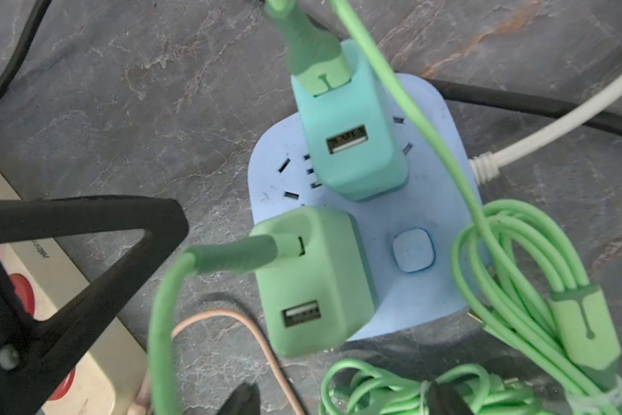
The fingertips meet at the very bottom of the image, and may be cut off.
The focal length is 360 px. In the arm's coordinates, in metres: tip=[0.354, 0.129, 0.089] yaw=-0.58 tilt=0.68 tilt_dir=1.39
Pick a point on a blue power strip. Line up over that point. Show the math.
Blue power strip: at (413, 221)
Going straight down, the gripper lands at: (396, 338)
Gap right in the image: about 0.014 m
Gap up in the image: about 0.048 m
Image right, in the arm's axes = (cos(yaw), sin(yaw)) = (cos(-0.58), sin(-0.58)) = (0.836, -0.548)
Image up, in the arm's axes = (-sin(yaw), cos(yaw)) = (0.548, 0.836)
Move = gap right * image right + gap up * image up = 0.014 * (0.836, -0.548) + 0.048 * (0.548, 0.836) = (0.038, 0.032) m
New position = tip + move = (0.354, 0.129) + (0.038, 0.032) = (0.392, 0.161) m
Length of the move = sqrt(0.038^2 + 0.032^2) = 0.050 m
Lined up already (within 0.02 m)? 0.050 >= 0.02, so no
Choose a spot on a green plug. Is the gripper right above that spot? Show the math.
Green plug: at (317, 63)
Going straight down, the gripper lands at: (396, 338)
Gap right in the image: about -0.005 m
Gap up in the image: about 0.084 m
Image right, in the arm's axes = (cos(yaw), sin(yaw)) = (cos(-0.58), sin(-0.58)) = (0.836, -0.548)
Image up, in the arm's axes = (-sin(yaw), cos(yaw)) = (0.548, 0.836)
Move = gap right * image right + gap up * image up = -0.005 * (0.836, -0.548) + 0.084 * (0.548, 0.836) = (0.042, 0.073) m
New position = tip + move = (0.354, 0.129) + (0.042, 0.073) = (0.396, 0.202) m
Length of the move = sqrt(0.042^2 + 0.073^2) = 0.084 m
Lined up (within 0.02 m)? 0.084 >= 0.02, so no
